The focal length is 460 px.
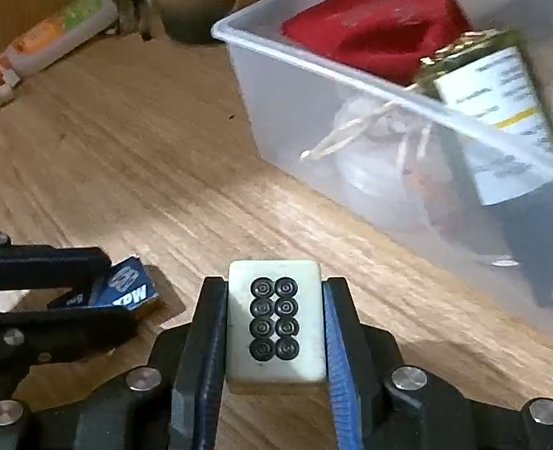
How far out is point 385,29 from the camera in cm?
16.8

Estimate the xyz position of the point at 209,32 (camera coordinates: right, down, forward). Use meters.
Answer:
(-0.048, -0.139, 0.307)

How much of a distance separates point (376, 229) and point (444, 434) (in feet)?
0.420

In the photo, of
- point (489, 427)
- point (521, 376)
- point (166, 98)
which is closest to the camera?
point (489, 427)

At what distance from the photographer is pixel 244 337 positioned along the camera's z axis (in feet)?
0.362

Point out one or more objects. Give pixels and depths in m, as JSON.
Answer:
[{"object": "mahjong tile", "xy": [276, 322], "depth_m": 0.113}]

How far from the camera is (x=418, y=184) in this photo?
0.487 feet

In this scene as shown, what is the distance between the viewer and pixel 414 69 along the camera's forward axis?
166 millimetres

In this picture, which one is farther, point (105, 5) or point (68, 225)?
point (105, 5)

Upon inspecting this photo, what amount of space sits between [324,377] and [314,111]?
9.7 centimetres

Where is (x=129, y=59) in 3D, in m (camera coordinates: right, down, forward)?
(-0.115, -0.128, 0.327)

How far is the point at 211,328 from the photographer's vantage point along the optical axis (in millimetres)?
97

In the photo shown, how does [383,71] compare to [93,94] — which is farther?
[93,94]

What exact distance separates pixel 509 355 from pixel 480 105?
8.8cm

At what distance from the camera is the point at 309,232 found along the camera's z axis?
0.194 meters

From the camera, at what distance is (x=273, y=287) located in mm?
119

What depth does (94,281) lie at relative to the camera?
18.0cm

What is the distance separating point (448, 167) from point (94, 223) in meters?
0.167
